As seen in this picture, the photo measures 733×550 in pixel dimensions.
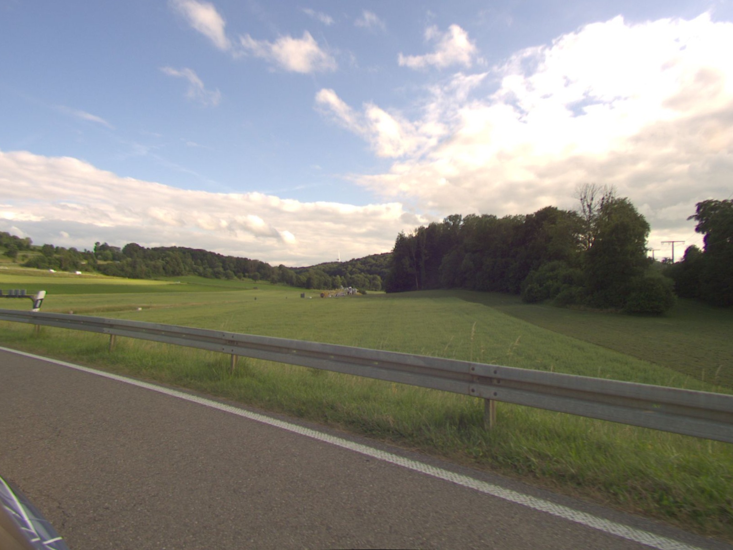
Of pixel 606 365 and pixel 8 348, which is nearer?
pixel 8 348

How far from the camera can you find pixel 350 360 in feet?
125

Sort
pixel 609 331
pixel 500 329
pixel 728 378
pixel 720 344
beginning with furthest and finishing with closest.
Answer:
pixel 609 331
pixel 500 329
pixel 720 344
pixel 728 378

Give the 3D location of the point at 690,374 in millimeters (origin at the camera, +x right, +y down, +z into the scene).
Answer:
(26099, 7782, 36219)

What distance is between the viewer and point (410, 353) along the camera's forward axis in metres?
43.4

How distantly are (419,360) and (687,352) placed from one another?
98.3 feet

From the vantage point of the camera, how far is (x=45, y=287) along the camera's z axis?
1192cm

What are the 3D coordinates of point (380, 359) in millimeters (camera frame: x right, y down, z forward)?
(1279, 7026, 39274)

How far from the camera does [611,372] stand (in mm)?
32614

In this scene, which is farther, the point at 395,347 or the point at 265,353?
the point at 395,347

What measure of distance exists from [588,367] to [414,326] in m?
34.4

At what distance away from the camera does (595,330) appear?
68.4 meters

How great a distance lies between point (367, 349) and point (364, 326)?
24.1 metres

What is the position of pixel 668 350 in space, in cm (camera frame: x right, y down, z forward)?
(3220, 785, 4799)

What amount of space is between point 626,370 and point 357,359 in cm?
2124

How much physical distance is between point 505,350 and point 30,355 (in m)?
39.5

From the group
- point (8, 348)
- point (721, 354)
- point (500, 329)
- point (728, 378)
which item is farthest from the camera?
point (500, 329)

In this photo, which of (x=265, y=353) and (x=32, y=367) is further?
(x=265, y=353)

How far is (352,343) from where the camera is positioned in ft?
163

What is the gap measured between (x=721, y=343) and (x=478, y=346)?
30.5m

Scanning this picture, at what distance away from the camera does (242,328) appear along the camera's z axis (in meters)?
67.3

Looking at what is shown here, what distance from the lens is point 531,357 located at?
3980 cm

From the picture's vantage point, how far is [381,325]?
7162cm
